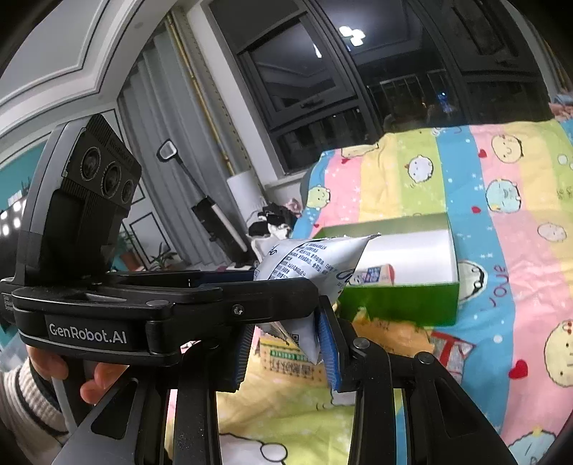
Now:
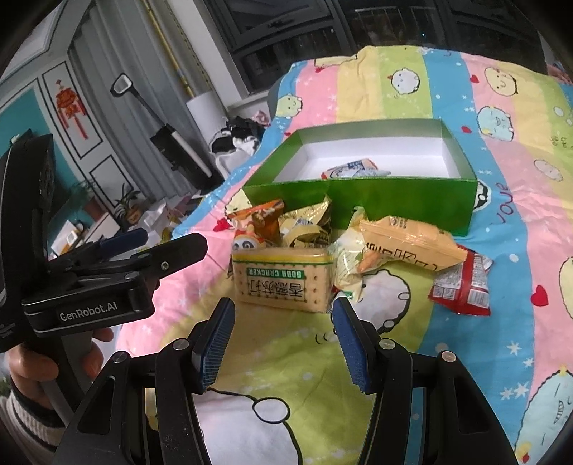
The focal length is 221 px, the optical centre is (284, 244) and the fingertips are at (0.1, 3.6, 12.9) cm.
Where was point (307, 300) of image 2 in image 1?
[314, 378]
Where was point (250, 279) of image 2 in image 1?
[272, 358]
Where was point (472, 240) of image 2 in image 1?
[459, 328]
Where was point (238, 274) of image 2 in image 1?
[263, 353]
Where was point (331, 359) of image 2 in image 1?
[325, 421]
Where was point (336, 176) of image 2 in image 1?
[353, 281]
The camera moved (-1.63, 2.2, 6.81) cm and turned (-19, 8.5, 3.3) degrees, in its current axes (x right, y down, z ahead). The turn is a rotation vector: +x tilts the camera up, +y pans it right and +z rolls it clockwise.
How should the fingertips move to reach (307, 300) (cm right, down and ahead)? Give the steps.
Match in image 1: (314, 378)
Lens distortion: too large to triangulate
Depth: about 19.6 cm
Right of the camera = (x - centre x) * depth / focal length = (307 - 284) * 19.6 / 221 = 2.0 cm
Down from the camera = (y - centre y) * depth / focal length = (300 - 244) * 19.6 / 221 = 5.0 cm
From the fingertips = (right, down, depth) - fingertips = (2.0, 5.0, 19.6) - (0.1, 3.6, 12.9) = (1.9, 1.4, 6.7) cm
Would closing now pinch that exact spot? no
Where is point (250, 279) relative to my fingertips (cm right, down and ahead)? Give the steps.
Match in image 1: (272, 358)
Lens distortion: too large to triangulate
Depth: about 22.0 cm
Right of the camera = (x - centre x) * depth / focal length = (250 - 284) * 22.0 / 221 = -3.4 cm
Down from the camera = (y - centre y) * depth / focal length = (279 - 244) * 22.0 / 221 = 3.5 cm
From the fingertips = (right, down, depth) - fingertips = (-3.4, 3.5, 22.0) - (0.1, 3.6, 12.9) = (-3.5, -0.1, 9.1) cm
Would closing now pinch that exact spot? no
